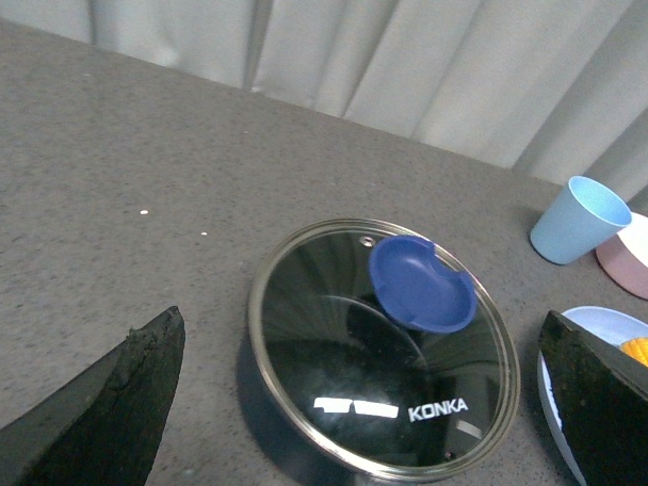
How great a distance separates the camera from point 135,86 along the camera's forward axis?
1.576ft

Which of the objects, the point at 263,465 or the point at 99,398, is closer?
the point at 99,398

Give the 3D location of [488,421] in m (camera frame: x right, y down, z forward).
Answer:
(0.096, 0.105, 0.248)

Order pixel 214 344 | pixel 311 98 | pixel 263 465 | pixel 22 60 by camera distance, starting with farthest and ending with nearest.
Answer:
pixel 311 98
pixel 22 60
pixel 214 344
pixel 263 465

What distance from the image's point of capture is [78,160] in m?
0.382

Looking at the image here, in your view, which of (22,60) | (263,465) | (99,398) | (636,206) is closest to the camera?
(99,398)

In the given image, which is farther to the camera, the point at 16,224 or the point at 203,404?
the point at 16,224

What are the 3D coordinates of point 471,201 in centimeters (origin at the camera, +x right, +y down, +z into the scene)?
(18.8, -5.2, 54.4)

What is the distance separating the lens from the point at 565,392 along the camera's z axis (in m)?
0.089

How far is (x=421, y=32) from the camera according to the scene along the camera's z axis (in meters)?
0.477

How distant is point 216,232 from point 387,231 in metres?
0.158

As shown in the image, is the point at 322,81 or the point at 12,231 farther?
the point at 322,81

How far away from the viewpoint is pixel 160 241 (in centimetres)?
35.1

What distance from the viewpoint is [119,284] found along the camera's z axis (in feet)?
1.030

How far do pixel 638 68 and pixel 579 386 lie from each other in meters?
0.609

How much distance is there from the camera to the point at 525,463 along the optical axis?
12.86 inches

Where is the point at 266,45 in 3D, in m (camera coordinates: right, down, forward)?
(-0.067, -0.231, 0.496)

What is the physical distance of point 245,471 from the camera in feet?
0.846

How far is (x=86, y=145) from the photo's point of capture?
0.398 metres

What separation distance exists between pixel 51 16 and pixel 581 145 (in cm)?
70.5

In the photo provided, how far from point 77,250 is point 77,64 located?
0.896ft

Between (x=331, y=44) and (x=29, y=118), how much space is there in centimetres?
33.1

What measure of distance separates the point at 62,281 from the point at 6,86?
25.0 cm
